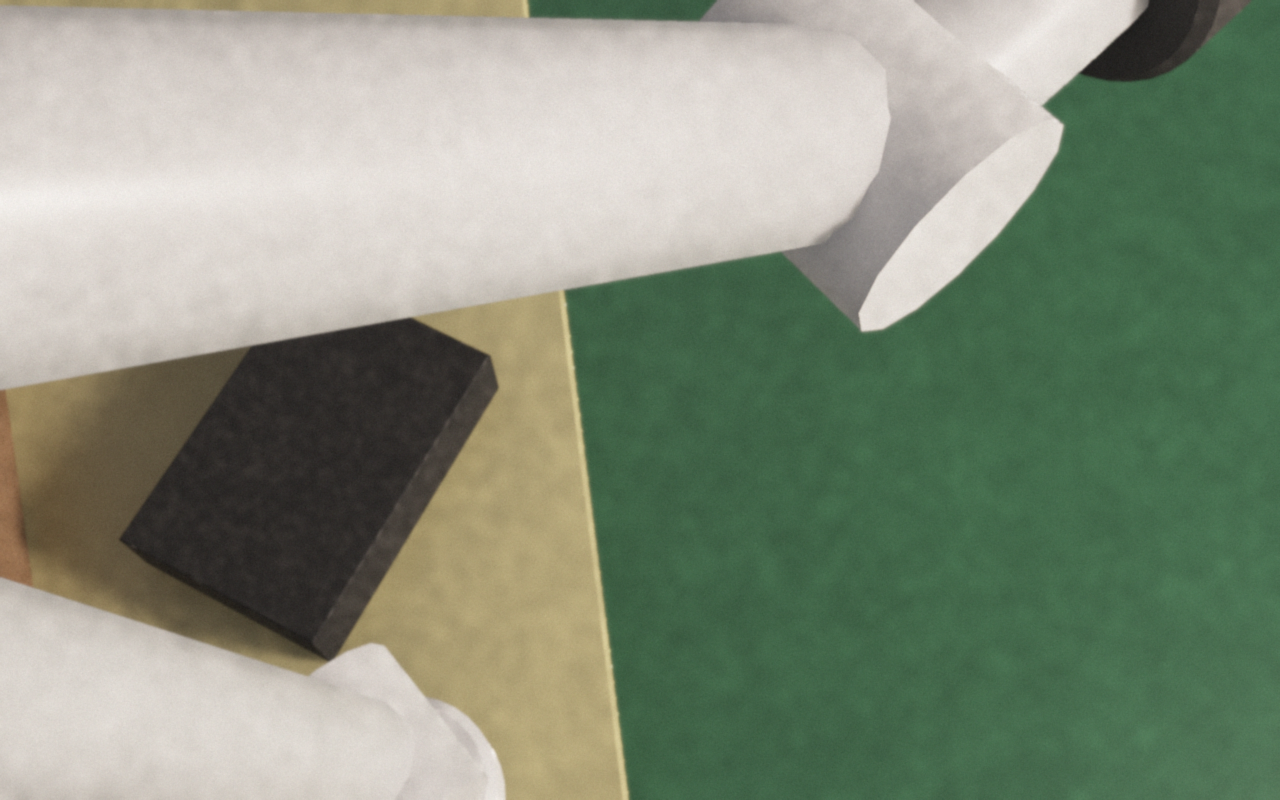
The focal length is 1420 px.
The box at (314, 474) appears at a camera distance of 0.583 m.
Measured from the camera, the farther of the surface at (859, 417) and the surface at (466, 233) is the surface at (859, 417).
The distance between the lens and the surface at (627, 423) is 1.290 m.
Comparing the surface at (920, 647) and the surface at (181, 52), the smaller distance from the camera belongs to the surface at (181, 52).
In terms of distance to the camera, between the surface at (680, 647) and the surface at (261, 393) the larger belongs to the surface at (680, 647).
